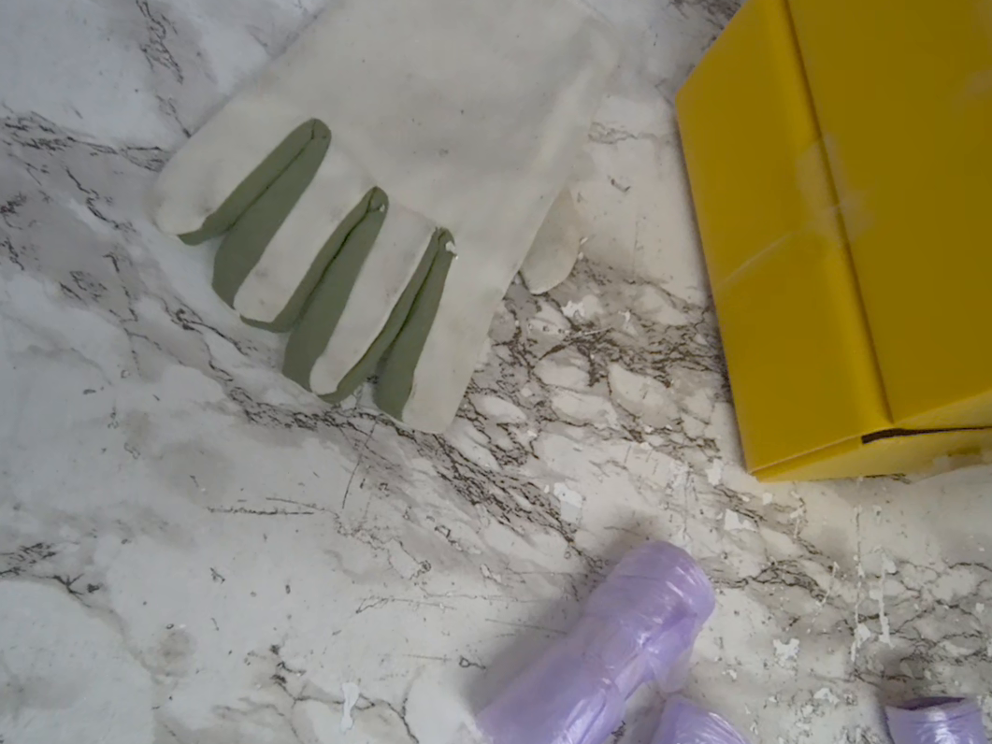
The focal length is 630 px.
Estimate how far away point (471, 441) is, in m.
0.268
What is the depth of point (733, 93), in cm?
30.2
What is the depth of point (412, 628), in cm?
24.3
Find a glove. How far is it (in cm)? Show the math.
Position in the image: (373, 177)
Opposite edges: (279, 58), (549, 285)
Apparent size = √((549 − 279)² + (285 − 58)²) = 353 px
Actual size ≈ 15.2 cm
Depth = focal length × actual size ÷ apparent size = 630 × 15.2 ÷ 353 = 27.1 cm
